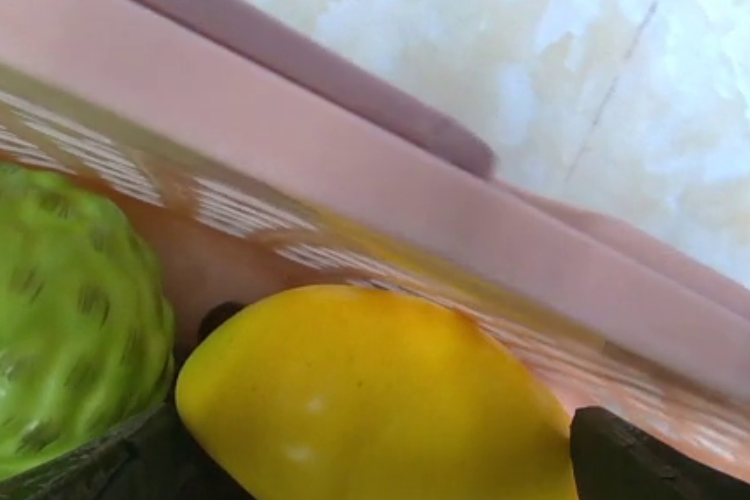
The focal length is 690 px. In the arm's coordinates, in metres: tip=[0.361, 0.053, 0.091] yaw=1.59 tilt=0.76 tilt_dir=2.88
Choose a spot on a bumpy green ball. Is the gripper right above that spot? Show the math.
Bumpy green ball: at (4, 317)
Where the gripper would land: (377, 416)
Gap right in the picture ≈ -0.072 m
Gap up in the picture ≈ 0.024 m
Picture right, in the arm's axes = (cos(yaw), sin(yaw)) = (cos(1.59), sin(1.59)) = (-0.019, 1.000)
Picture up, in the arm's axes = (-sin(yaw), cos(yaw)) = (-1.000, -0.019)
Move = gap right × picture right + gap up × picture up = -0.072 × (-0.019, 1.000) + 0.024 × (-1.000, -0.019) = (-0.023, -0.072) m
New position = tip + move = (0.361, 0.053) + (-0.023, -0.072) = (0.338, -0.019) m
Distance to move = √((-0.023)² + (-0.072)²) = 0.076 m
Lined up (within 0.02 m)? 0.076 ≥ 0.02, so no
